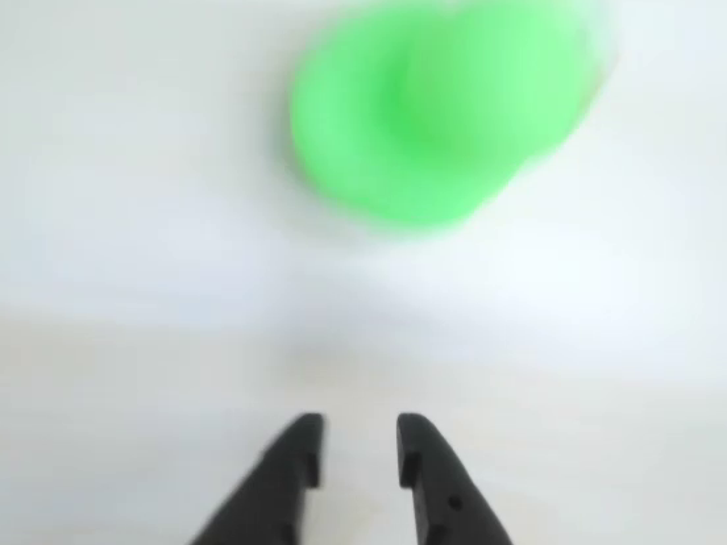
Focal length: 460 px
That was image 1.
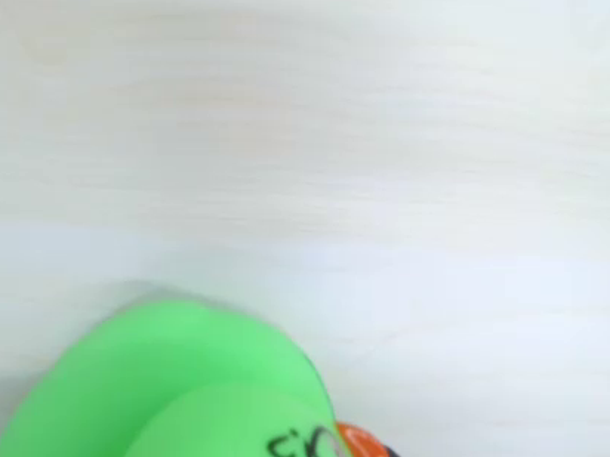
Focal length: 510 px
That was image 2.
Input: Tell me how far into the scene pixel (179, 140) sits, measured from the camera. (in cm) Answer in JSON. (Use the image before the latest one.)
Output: {"estimate_cm": 15.5}
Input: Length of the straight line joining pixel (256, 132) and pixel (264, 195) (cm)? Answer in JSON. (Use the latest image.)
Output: {"estimate_cm": 1.7}
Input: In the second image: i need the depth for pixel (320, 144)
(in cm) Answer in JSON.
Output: {"estimate_cm": 14.1}
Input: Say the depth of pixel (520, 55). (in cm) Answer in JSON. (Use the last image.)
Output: {"estimate_cm": 15.1}
